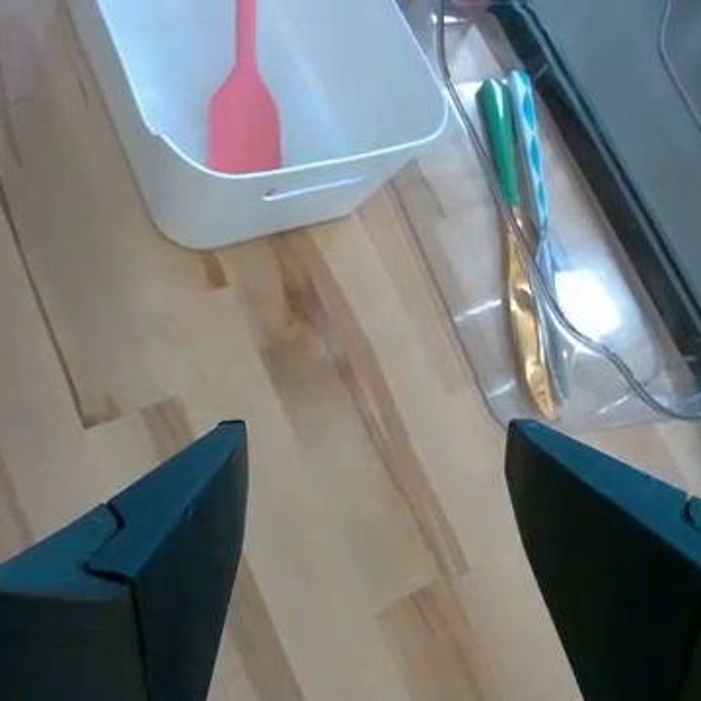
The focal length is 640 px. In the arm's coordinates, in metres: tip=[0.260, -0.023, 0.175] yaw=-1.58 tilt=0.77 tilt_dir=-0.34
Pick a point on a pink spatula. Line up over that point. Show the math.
Pink spatula: at (246, 148)
Where the gripper would land: (227, 535)
Error right in the image: about -0.004 m
Error up in the image: about 0.191 m
Image right, in the arm's axes = (cos(yaw), sin(yaw)) = (cos(-1.58), sin(-1.58)) = (-0.009, -1.000)
Image up, in the arm's axes = (-sin(yaw), cos(yaw)) = (1.000, -0.009)
Move = error right * image right + error up * image up = -0.004 * (-0.009, -1.000) + 0.191 * (1.000, -0.009) = (0.191, 0.002) m
Target = tip + move = (0.260, -0.023) + (0.191, 0.002) = (0.451, -0.021) m
Distance to move = sqrt(0.191^2 + 0.002^2) = 0.191 m
Already lined up (within 0.02 m)? 0.191 >= 0.02, so no
